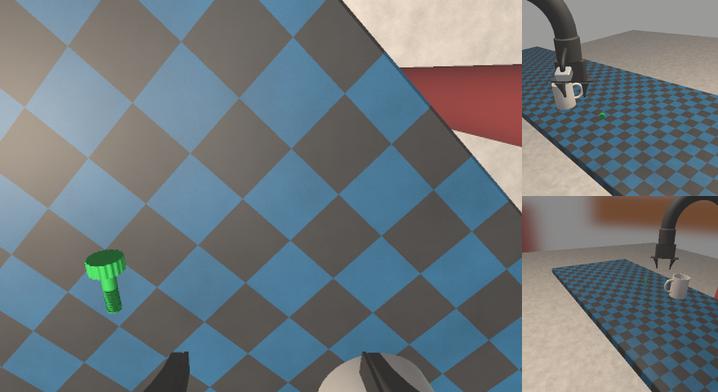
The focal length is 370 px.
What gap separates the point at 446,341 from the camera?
0.233 m

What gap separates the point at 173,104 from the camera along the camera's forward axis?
0.174 meters

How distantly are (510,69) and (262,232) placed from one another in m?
0.415

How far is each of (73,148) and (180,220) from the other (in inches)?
2.45

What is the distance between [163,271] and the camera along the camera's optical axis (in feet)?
0.657

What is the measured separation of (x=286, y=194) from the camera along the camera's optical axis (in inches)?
7.61

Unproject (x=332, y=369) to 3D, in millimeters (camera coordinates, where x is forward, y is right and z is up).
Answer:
(233, 45, -110)

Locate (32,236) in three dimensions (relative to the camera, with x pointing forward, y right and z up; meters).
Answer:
(0.187, -0.120, -0.021)

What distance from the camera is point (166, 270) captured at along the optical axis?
0.200 m

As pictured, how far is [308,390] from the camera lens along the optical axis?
23.6 cm

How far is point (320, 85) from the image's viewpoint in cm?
17.9

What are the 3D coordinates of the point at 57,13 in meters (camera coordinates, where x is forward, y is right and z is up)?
(0.158, -0.087, 0.077)

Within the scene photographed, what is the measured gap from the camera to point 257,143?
0.184 meters

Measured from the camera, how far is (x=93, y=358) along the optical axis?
21.4 centimetres
